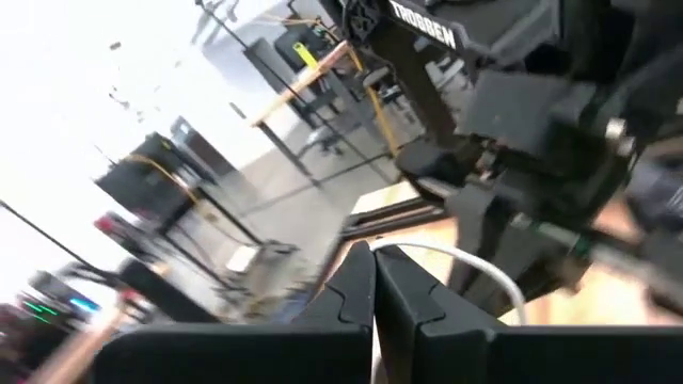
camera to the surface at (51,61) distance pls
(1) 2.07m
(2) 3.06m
2

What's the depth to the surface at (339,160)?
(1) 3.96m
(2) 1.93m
1

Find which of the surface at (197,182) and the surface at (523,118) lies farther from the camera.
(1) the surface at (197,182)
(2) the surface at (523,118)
1

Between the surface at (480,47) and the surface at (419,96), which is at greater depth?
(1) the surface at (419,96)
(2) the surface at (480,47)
1

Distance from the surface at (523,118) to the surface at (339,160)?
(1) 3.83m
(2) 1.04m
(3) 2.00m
1

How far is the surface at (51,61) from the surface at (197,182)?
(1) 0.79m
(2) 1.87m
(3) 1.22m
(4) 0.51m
2

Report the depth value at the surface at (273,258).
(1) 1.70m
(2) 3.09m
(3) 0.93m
2

